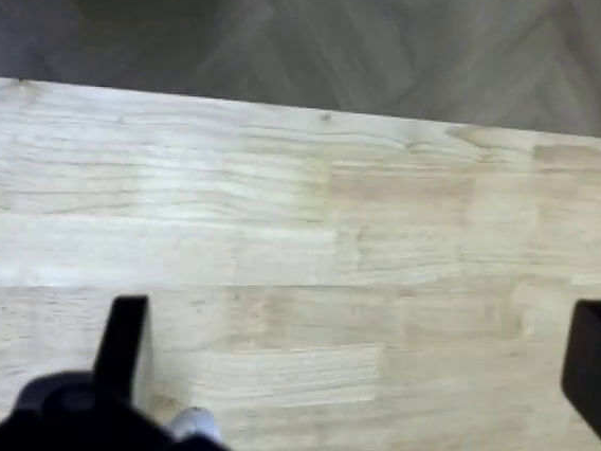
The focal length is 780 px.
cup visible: no
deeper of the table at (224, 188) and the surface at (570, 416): the surface at (570, 416)
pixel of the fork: fork not visible
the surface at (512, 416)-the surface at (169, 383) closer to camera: the surface at (169, 383)
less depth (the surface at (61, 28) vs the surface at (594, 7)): the surface at (61, 28)
